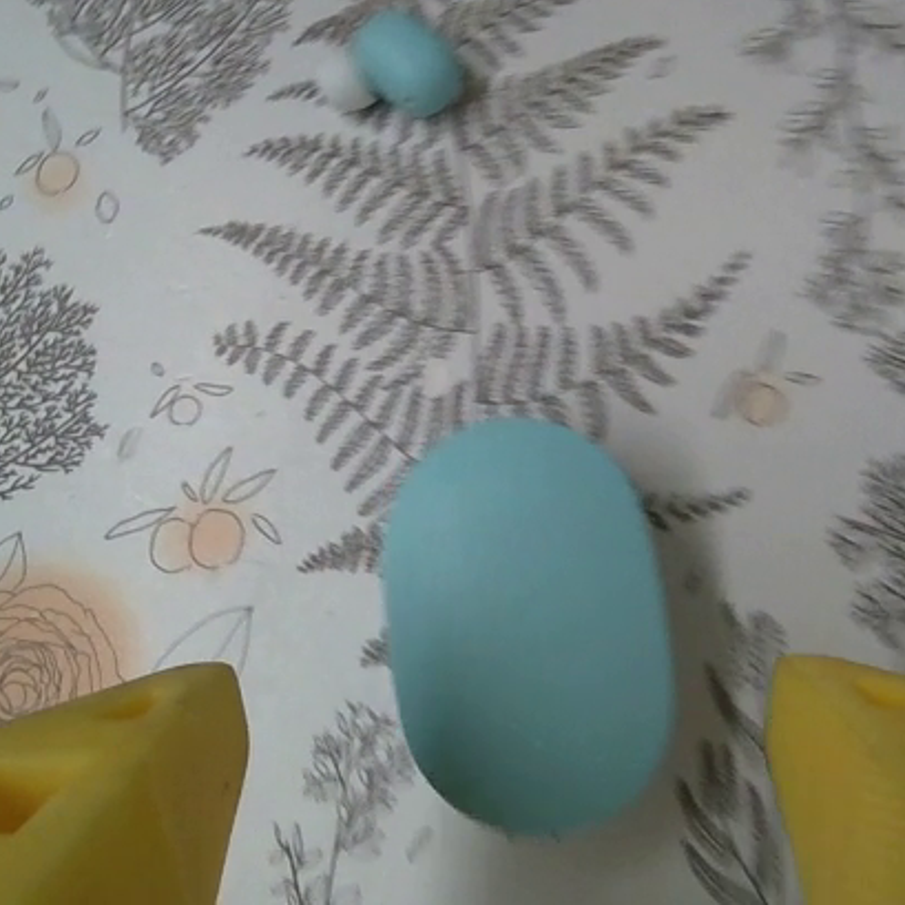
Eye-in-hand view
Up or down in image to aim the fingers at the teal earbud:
Up.
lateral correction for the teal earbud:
Left by 1.6 centimetres.
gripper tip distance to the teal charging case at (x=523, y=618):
3.0 centimetres.
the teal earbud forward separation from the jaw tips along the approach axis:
9.8 centimetres.
